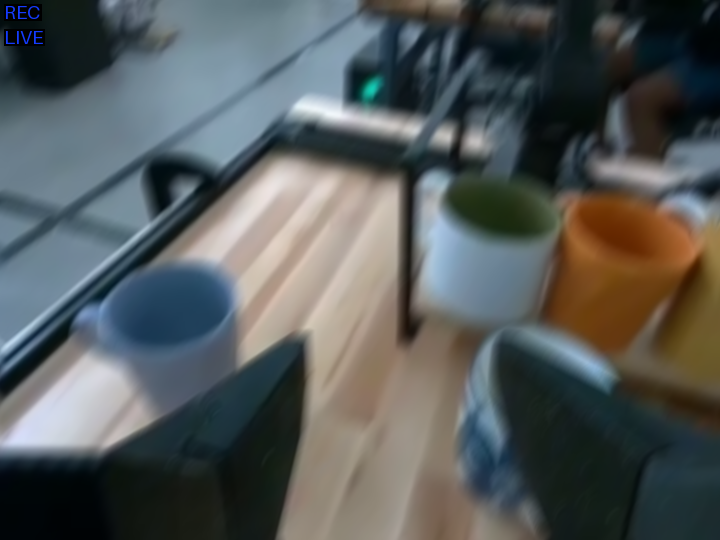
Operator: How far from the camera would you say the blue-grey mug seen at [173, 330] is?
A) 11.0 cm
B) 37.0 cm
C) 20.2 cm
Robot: B
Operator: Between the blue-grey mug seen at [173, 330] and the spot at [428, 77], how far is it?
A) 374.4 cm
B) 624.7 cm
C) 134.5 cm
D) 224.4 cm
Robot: D
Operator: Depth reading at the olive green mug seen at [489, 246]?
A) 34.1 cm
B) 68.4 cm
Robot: A
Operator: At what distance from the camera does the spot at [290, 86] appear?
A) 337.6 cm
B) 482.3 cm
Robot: A
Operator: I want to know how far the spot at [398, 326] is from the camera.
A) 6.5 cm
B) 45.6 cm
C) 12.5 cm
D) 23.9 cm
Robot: B
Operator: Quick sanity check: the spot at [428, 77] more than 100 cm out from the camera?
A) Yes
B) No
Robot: A
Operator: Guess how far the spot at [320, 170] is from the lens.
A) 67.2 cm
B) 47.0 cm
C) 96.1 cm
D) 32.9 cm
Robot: A
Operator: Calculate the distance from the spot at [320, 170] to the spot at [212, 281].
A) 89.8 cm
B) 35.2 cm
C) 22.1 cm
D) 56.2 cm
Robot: B
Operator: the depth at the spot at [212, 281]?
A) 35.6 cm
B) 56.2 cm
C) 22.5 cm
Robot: A
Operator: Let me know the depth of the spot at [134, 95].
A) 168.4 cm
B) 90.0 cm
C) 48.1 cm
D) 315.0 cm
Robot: D
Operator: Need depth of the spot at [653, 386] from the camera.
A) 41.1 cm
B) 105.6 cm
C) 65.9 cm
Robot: A
